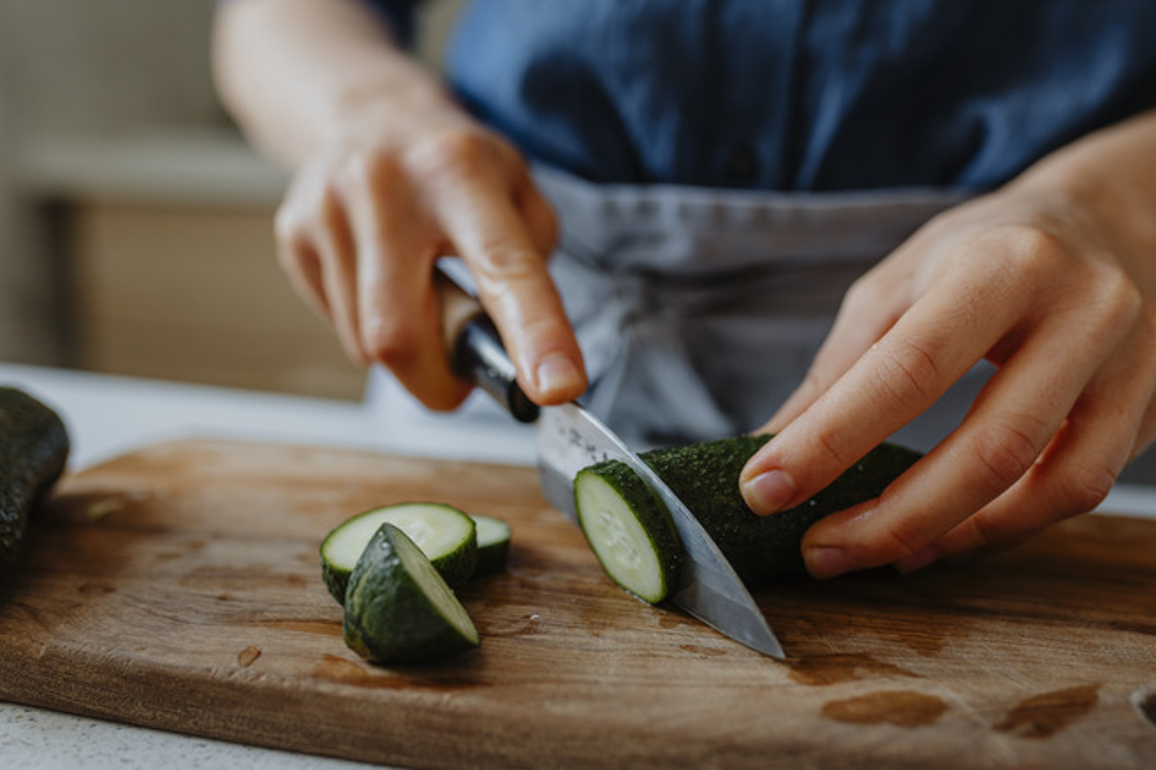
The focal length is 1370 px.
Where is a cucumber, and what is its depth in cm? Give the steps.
Position in the image: (715, 510)
Opposite edges: (581, 521), (919, 457)
Span in pixels = √((919 − 581)² + (521 − 457)²) = 344 px
Real span ≈ 11.6 cm
Distance from the camera = focal length × real span ÷ span in pixels = 1370 × 11.6 ÷ 344 = 46.2 cm
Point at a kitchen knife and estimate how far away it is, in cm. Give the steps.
Position in the image: (592, 447)
Opposite edges: (437, 271), (778, 654)
Span in pixels = √((778 − 437)² + (654 − 271)²) = 513 px
Real span ≈ 19.3 cm
Distance from the camera = focal length × real span ÷ span in pixels = 1370 × 19.3 ÷ 513 = 51.5 cm
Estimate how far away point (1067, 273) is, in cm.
45.8
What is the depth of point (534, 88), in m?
0.643
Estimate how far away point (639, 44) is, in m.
0.614
